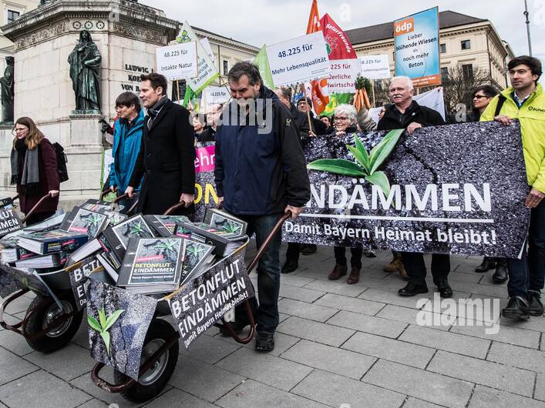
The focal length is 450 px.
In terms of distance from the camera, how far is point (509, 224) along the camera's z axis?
4051 mm

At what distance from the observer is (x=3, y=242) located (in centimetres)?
294

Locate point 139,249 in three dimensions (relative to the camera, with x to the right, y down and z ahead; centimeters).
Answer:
(-72, 24, 241)

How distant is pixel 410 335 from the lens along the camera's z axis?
3529mm

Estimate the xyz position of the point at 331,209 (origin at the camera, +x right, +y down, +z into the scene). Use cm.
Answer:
(60, 3, 488)

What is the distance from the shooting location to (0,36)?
3936cm

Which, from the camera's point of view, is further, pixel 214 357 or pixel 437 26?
pixel 437 26

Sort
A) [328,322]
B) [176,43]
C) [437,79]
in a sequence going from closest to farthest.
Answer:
[328,322]
[176,43]
[437,79]

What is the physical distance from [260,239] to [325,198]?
1658 millimetres

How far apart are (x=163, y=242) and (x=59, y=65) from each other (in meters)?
9.66

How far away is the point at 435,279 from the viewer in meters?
4.47

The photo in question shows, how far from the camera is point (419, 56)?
29.9 ft

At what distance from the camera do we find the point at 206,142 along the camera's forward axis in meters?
6.23

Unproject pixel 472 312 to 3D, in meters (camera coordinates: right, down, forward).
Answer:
(1.62, 0.87, 4.01)

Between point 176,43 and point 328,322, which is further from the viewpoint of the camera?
point 176,43

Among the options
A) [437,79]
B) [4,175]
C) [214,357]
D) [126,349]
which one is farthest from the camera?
[4,175]

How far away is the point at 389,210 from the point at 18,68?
1093 cm

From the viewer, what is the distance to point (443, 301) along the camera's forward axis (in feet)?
14.2

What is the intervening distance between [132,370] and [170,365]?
51 centimetres

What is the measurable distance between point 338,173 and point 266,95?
68.7 inches

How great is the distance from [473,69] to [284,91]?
2192 inches

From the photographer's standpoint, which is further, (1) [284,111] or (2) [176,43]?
(2) [176,43]

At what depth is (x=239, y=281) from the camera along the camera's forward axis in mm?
2899
